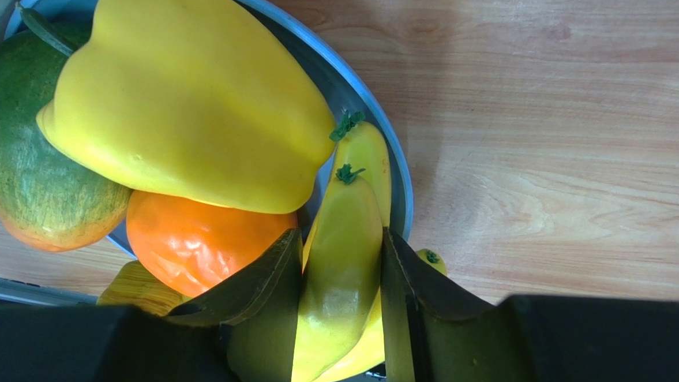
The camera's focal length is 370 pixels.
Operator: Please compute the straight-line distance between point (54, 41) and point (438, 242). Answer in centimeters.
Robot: 19.4 centimeters.
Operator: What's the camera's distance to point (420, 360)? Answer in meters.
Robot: 0.063 meters.
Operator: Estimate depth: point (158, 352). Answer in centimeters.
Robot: 4.1 centimeters.
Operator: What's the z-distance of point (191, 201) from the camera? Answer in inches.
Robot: 6.1 inches.
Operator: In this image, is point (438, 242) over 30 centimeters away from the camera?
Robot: No.
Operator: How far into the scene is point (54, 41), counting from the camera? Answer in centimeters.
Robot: 12.8 centimeters.
